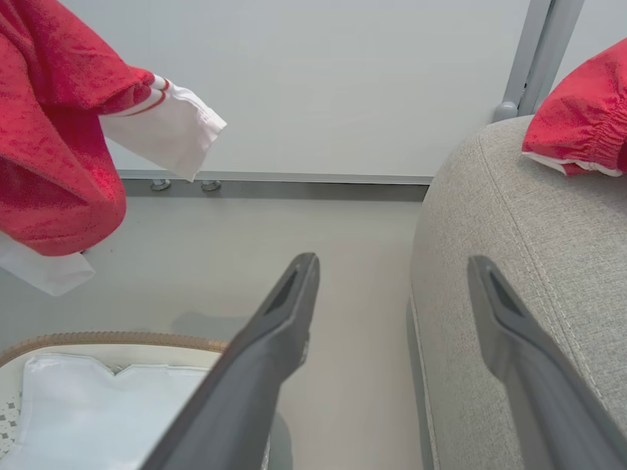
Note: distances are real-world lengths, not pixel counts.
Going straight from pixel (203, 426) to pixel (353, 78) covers 0.617 m.
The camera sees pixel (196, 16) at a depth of 0.572 m.
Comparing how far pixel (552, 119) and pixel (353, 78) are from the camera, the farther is pixel (353, 78).
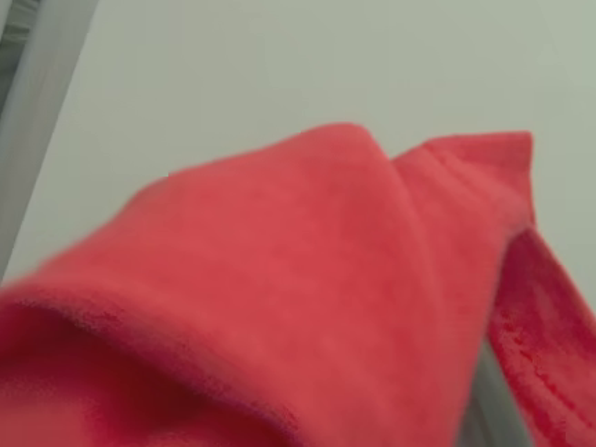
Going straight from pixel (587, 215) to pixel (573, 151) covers 0.114 m.
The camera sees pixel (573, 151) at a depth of 0.823 m.
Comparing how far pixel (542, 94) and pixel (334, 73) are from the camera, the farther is pixel (542, 94).
